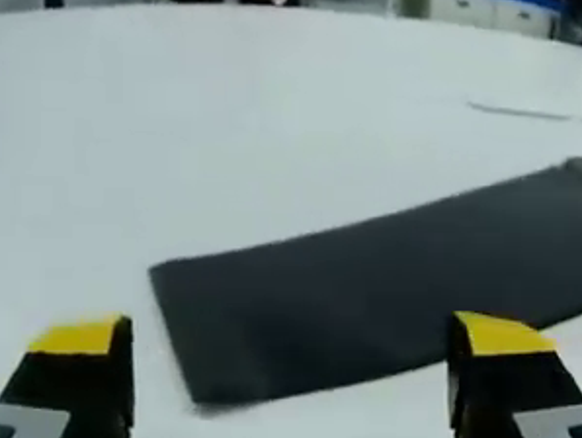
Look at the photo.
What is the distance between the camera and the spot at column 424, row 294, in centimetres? Depth: 20.4 centimetres.
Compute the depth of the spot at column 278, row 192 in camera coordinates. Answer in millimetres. Its depth is about 274 millimetres.
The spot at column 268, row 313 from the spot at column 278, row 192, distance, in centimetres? It's about 10.3 centimetres.
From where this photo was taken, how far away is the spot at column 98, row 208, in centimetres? I'd estimate 24.6 centimetres.
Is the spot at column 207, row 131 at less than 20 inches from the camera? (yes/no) Yes
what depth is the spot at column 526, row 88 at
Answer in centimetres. Looks like 49.6 centimetres.
